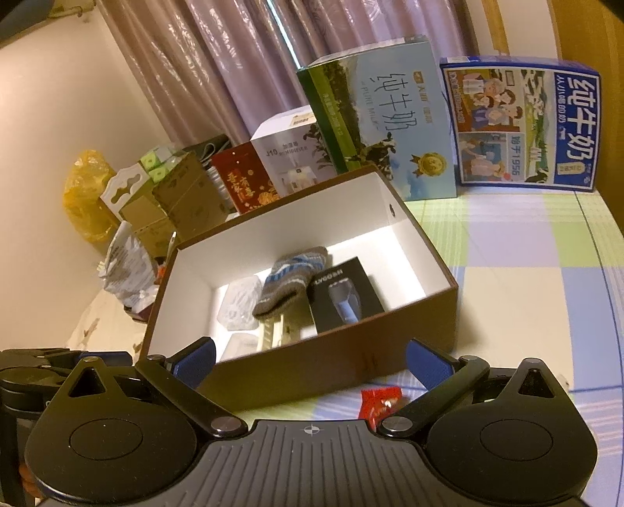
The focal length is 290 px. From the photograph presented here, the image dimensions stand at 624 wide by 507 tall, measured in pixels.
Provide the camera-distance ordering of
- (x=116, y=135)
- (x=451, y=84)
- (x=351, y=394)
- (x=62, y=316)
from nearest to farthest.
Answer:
(x=351, y=394) → (x=451, y=84) → (x=62, y=316) → (x=116, y=135)

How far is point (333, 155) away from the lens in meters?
0.46

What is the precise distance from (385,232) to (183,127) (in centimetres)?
172.5

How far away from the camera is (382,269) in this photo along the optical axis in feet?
1.34

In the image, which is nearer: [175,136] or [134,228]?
[134,228]

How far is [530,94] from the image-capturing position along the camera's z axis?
28.4 cm

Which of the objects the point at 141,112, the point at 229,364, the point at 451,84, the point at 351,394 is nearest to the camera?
the point at 229,364

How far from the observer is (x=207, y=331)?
447 millimetres

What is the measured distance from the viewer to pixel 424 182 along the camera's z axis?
1.481 ft

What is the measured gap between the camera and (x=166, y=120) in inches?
60.30

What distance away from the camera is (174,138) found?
1635mm

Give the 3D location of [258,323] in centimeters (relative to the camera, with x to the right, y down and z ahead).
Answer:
(-7.7, 8.0, 41.5)

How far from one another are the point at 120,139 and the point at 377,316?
189.5 centimetres

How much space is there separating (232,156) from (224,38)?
1097 millimetres

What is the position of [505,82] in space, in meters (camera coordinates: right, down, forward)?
(0.288, -0.277, 0.293)

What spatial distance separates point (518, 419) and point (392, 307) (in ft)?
1.03

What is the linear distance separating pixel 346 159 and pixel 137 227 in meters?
1.05

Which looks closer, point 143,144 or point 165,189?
point 165,189

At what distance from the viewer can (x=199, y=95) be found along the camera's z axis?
137.4cm

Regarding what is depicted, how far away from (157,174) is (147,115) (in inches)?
27.13

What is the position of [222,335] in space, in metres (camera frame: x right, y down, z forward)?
(-0.138, 0.104, 0.431)

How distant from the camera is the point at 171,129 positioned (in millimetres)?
1583

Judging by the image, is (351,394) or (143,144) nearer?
(351,394)
